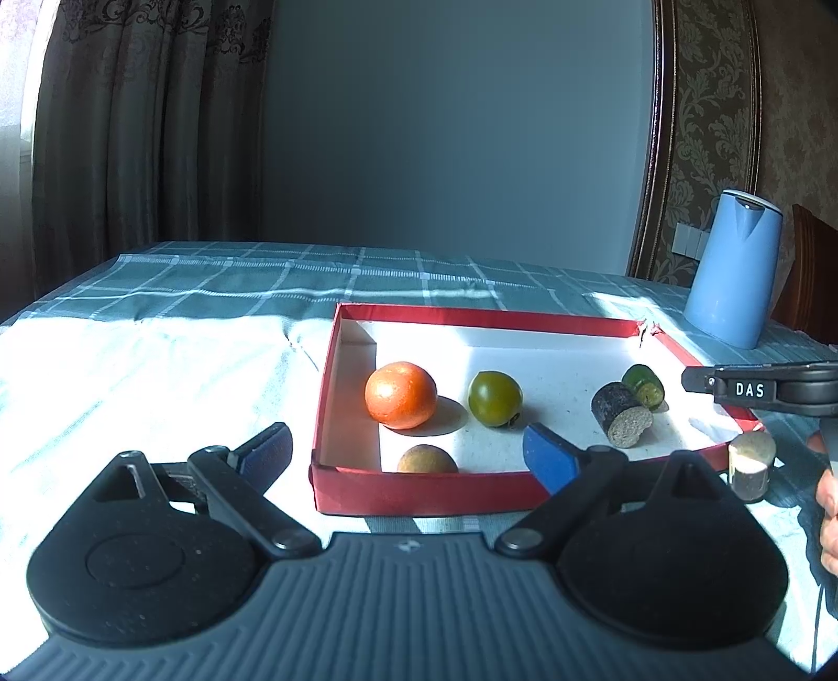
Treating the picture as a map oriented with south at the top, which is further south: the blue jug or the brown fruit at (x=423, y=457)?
The blue jug

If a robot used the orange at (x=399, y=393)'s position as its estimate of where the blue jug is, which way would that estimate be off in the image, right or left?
Left

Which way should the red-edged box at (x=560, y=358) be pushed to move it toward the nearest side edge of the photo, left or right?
Right

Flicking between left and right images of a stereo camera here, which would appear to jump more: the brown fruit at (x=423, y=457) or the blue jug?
The brown fruit

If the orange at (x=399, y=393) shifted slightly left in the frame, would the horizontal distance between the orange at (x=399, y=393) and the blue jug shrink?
No

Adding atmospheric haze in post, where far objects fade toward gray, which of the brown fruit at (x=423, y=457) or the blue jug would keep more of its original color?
The brown fruit

